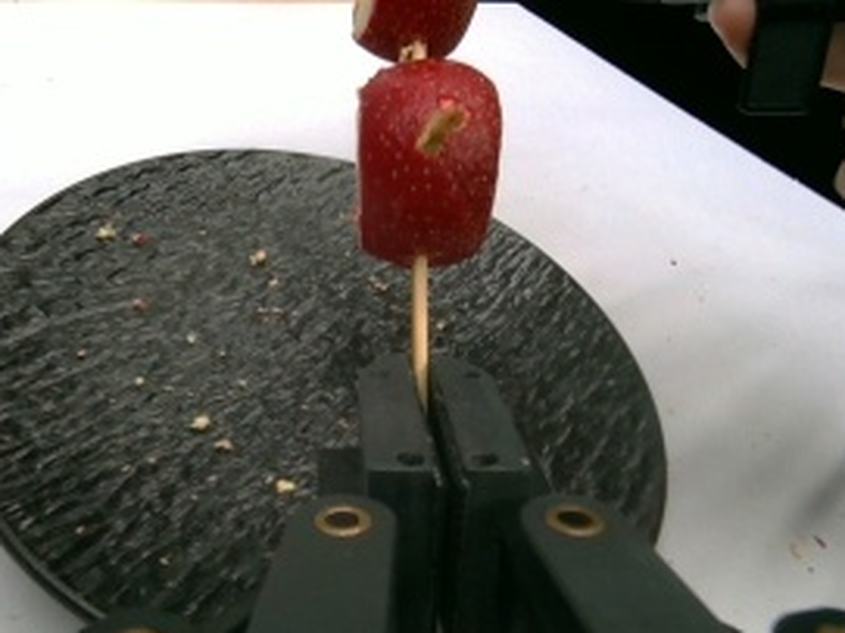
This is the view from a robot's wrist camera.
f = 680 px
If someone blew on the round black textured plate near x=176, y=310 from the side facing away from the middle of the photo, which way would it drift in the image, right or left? right
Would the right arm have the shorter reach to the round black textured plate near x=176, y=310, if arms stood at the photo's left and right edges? no
